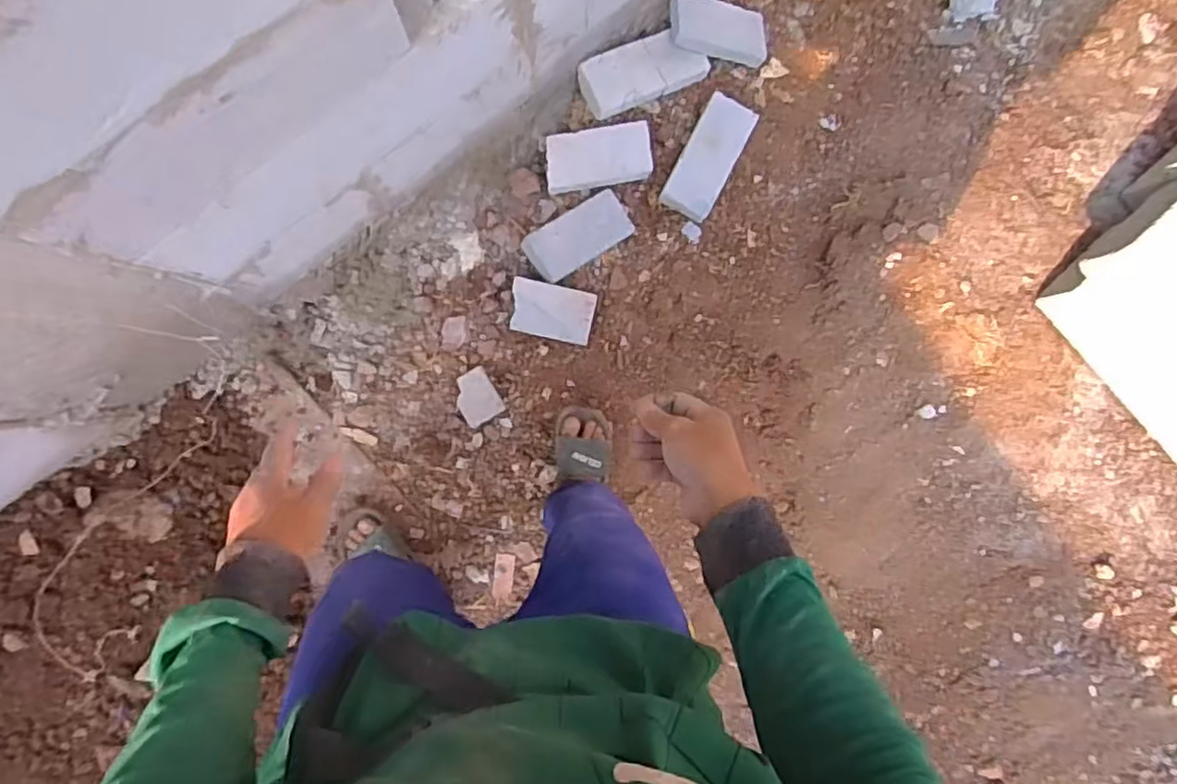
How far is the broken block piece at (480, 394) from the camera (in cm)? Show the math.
Edges: (461, 375), (490, 421)
True span ≈ 10.8 cm
Span in the image = √((490 − 461)² + (421 − 375)²) = 54 px
Focal length ≈ 680 px
Depth = focal length × true span / span in the image = 680 × 10.8 / 54 = 136.0 cm
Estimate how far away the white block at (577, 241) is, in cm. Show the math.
Edges: (531, 265), (625, 208)
True span ≈ 21.8 cm
Span in the image = √((625 − 531)² + (265 − 208)²) = 110 px
Depth = focal length × true span / span in the image = 680 × 21.8 / 110 = 134.8 cm
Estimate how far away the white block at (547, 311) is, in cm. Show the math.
Edges: (512, 295), (595, 314)
True span ≈ 16.9 cm
Span in the image = √((595 − 512)² + (314 − 295)²) = 85 px
Depth = focal length × true span / span in the image = 680 × 16.9 / 85 = 135.2 cm
